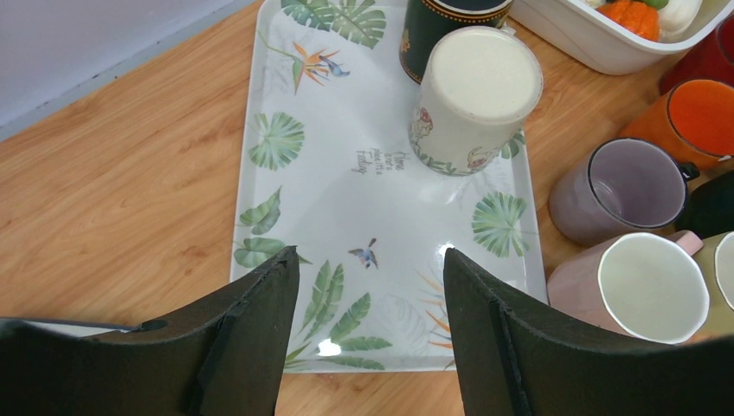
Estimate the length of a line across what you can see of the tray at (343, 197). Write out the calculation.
Real span ≈ 31.3 cm
Edges: (239, 185), (531, 185)
Span in the image = 531 − 239 = 292 px
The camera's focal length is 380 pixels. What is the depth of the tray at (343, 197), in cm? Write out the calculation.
Depth = focal length × real span ÷ span in the image = 380 × 31.3 ÷ 292 = 40.7 cm
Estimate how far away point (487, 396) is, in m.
0.093
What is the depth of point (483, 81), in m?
0.319
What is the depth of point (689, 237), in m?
0.301
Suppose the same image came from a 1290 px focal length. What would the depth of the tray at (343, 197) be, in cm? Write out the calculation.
Depth = focal length × real span ÷ span in the image = 1290 × 31.3 ÷ 292 = 138.3 cm
